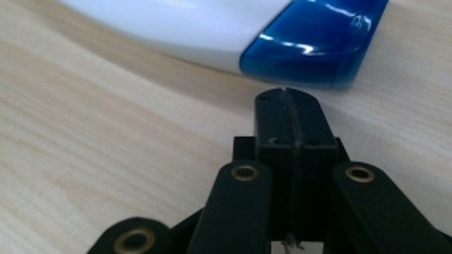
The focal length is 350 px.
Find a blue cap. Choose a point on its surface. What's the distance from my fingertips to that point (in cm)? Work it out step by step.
Where the fingertips would meet: at (275, 110), depth ≈ 11.2 cm
Blue cap: at (319, 26), depth ≈ 10.9 cm
Forward = object depth - fingertip depth = 10.9 - 11.2 = -0.3 cm
Right of the fingertips ≈ 1.4 cm
Down from the fingertips ≈ -2.7 cm
Straight-line distance = sqrt(forward^2 + right^2 + down^2) = sqrt((-0.3)^2 + 1.4^2 + (-2.7)^2) = 3.1 cm
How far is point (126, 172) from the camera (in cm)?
12.8
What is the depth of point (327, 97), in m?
0.133
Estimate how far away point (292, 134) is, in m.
0.080
